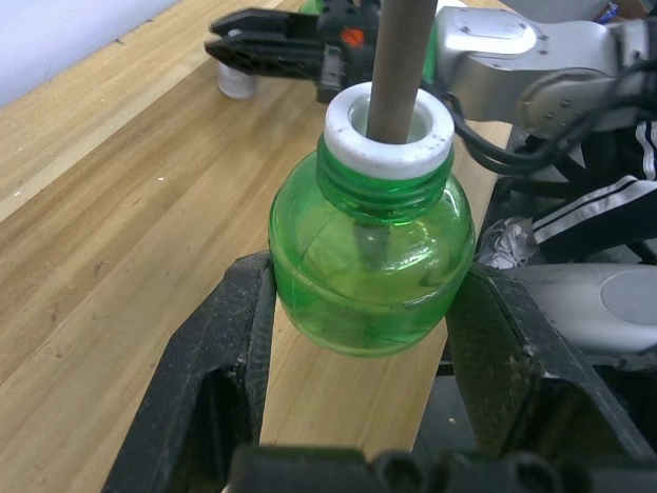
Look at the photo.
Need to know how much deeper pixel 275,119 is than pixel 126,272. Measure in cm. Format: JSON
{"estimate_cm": 7.9}
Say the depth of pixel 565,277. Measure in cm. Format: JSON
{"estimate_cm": 37.4}
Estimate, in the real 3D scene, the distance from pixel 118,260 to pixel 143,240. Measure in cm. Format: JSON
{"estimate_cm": 1.6}
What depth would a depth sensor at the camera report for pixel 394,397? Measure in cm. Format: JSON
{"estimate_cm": 20.8}
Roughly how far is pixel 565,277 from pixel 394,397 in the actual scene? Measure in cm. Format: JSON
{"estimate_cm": 25.1}
